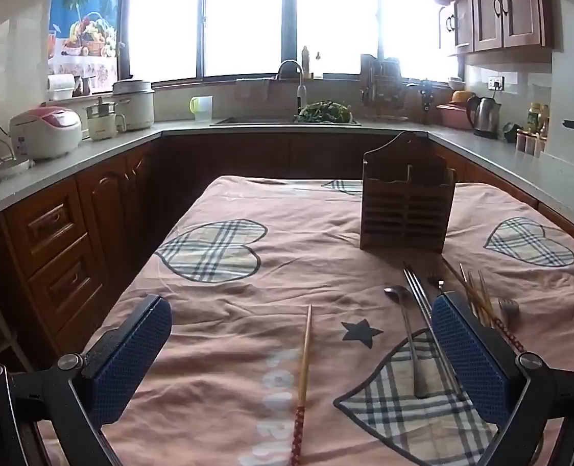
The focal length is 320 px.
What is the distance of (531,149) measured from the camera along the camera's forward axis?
3.341 ft

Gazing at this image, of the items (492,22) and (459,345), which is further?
(492,22)

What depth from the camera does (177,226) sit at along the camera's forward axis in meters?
0.600

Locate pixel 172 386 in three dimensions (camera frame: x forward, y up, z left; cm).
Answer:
(25.8, -14.6, 10.7)

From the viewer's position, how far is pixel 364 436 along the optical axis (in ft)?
0.695

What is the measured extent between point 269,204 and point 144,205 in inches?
42.09

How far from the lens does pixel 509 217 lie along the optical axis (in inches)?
22.55

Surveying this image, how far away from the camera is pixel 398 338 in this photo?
31.5 centimetres

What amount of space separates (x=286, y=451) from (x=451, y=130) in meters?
1.851

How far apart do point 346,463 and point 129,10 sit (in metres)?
2.883

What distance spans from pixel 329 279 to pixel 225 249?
0.172 m

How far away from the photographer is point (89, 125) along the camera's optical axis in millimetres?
1338

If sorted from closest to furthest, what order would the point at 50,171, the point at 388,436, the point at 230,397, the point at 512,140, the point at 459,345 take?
the point at 459,345, the point at 388,436, the point at 230,397, the point at 50,171, the point at 512,140

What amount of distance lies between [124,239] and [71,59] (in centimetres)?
129.4

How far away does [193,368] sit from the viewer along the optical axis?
28.1 centimetres

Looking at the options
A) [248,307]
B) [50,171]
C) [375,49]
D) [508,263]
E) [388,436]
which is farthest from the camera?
[375,49]

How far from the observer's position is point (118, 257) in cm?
126.6

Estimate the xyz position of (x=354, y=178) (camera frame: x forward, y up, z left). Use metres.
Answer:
(1.598, 0.279, -0.348)

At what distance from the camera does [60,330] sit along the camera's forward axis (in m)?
0.862

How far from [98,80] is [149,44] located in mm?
528

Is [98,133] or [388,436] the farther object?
[98,133]

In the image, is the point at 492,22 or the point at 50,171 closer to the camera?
the point at 50,171

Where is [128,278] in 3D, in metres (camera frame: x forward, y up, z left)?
(1.352, -0.230, 0.749)
